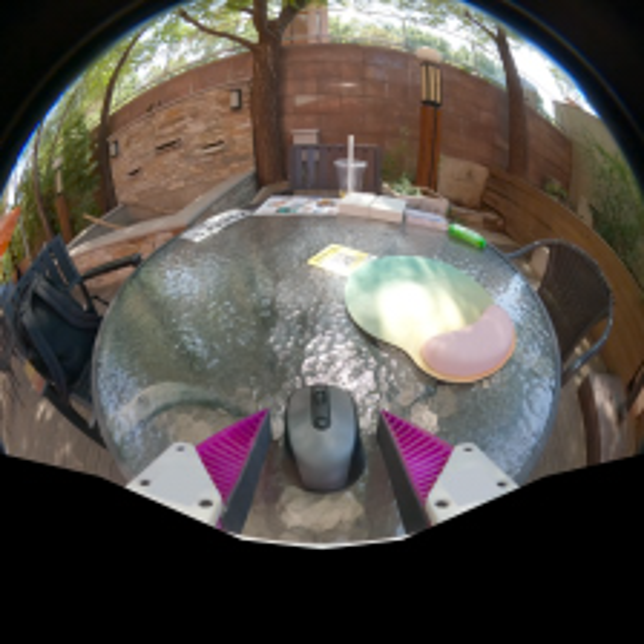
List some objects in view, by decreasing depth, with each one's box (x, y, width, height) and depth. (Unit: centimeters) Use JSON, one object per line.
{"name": "black chair", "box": [288, 144, 94, 52], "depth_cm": 114.4}
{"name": "clear plastic cup", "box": [334, 158, 34, 38], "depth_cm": 58.0}
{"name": "white box", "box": [336, 193, 41, 25], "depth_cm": 53.5}
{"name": "white box", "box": [368, 196, 37, 28], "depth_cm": 52.3}
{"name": "green marker", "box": [448, 224, 38, 26], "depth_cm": 47.0}
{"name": "yellow card", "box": [308, 244, 66, 32], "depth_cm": 39.6}
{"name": "green mouse pad", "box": [345, 256, 170, 126], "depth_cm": 29.5}
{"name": "gray computer mouse", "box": [285, 385, 80, 107], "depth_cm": 16.1}

